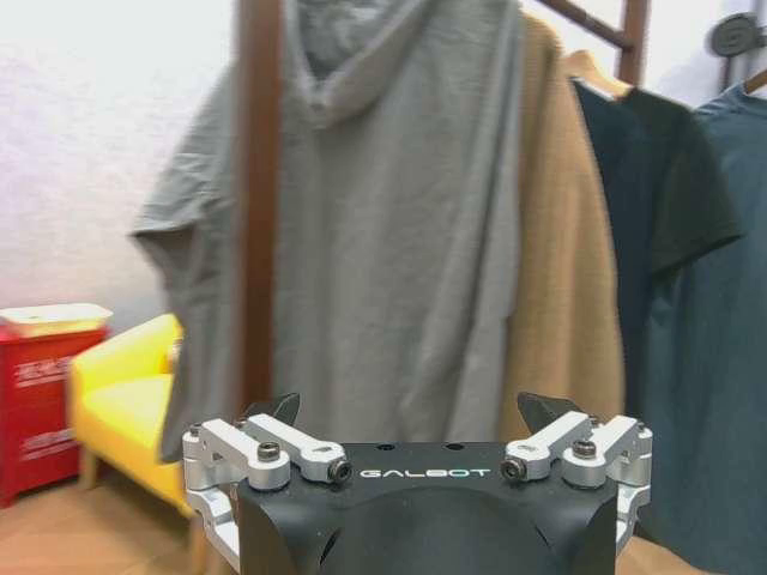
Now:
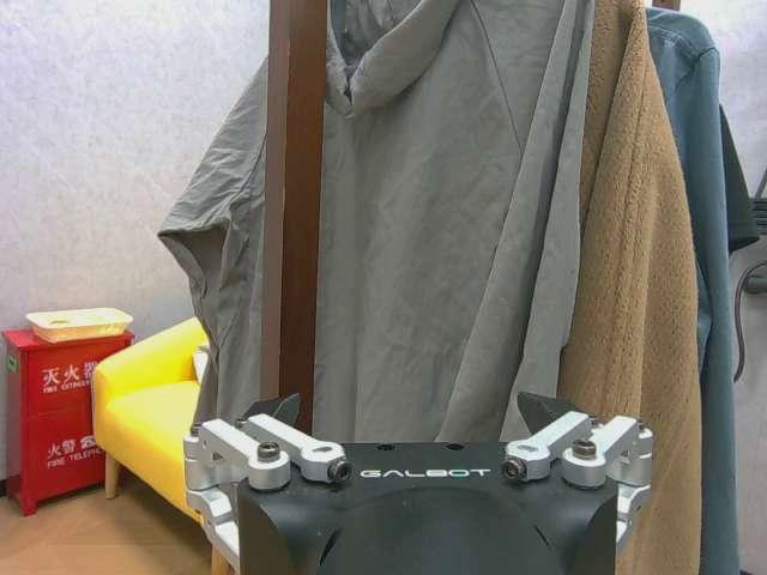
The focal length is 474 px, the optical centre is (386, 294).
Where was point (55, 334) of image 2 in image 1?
[29, 329]
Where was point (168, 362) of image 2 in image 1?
[143, 355]
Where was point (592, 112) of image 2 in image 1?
[525, 127]
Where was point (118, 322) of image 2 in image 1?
[93, 318]
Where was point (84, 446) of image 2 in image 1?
[61, 438]
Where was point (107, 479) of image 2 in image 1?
[85, 471]
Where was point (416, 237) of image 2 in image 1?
[381, 231]
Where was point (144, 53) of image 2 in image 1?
[115, 49]
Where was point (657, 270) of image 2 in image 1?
[577, 257]
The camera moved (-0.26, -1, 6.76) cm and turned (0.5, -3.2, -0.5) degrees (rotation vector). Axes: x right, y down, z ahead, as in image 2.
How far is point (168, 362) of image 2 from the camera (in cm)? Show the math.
Match in image 1: (143, 355)
Lens distortion: small
Without the rotation = (143, 355) rotated by (-0.5, 3.2, 0.5) degrees = (175, 356)
Parallax in x = 175 − 168 = 7 px, too small to triangulate
Depth ≈ 160.6 cm
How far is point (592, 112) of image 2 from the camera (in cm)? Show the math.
Match in image 1: (525, 127)
Lens distortion: small
Without the rotation = (525, 127) rotated by (-0.5, 3.2, 0.5) degrees = (555, 130)
Parallax in x = 555 − 592 = -37 px
Pixels from centre = 555 − 386 = 169 px
Depth = (focal length × move right − pixels from centre × move ahead) ÷ parallax = (474 × (-0.26) − 169 × 6.76) ÷ (-37) = (-123.24 − 1142.44) ÷ (-37) = -1265.68 ÷ (-37) = 34.2 cm
